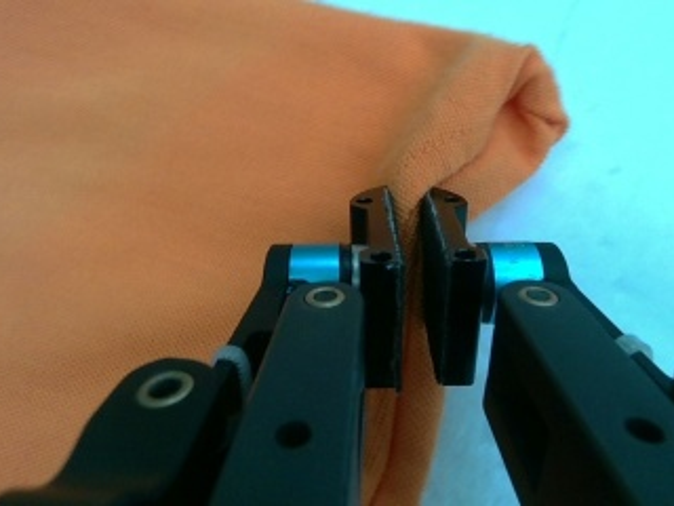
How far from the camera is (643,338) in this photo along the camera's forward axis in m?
0.10

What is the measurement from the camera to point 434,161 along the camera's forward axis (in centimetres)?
10.6

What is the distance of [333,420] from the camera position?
52 mm

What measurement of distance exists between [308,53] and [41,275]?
0.09m

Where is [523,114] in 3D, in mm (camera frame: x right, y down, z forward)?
(48, -35, 113)

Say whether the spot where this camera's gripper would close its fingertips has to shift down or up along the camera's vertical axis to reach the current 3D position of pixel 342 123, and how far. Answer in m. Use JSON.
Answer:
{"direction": "up", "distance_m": 0.042}

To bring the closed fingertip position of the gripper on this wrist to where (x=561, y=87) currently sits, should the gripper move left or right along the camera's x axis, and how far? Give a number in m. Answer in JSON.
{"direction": "right", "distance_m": 0.049}

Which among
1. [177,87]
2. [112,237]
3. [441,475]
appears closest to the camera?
[441,475]

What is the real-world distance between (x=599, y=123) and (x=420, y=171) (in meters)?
0.06

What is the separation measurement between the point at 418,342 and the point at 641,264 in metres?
0.06

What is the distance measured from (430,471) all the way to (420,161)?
67mm

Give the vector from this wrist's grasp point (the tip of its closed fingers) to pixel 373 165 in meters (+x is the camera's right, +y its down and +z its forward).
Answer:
(-0.007, -0.029, 0.006)

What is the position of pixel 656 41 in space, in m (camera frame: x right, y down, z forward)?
(0.096, -0.064, 0.130)

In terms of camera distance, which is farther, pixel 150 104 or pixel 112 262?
pixel 150 104

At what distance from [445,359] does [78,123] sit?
11.7 centimetres

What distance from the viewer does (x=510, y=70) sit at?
0.11 meters

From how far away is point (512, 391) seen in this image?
0.07 m

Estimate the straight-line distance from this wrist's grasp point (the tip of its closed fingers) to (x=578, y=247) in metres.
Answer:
0.04

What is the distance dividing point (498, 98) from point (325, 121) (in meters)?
0.04

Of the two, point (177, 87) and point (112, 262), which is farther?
point (177, 87)

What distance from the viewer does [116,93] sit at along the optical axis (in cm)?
13.5

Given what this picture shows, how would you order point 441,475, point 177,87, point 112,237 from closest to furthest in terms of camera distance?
point 441,475
point 112,237
point 177,87

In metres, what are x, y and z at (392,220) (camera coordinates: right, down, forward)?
(0.012, -0.007, 0.095)

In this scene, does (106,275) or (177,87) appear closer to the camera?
(106,275)

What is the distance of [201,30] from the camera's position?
144mm

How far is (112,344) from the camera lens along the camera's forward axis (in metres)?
0.11

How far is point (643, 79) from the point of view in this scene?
126 mm
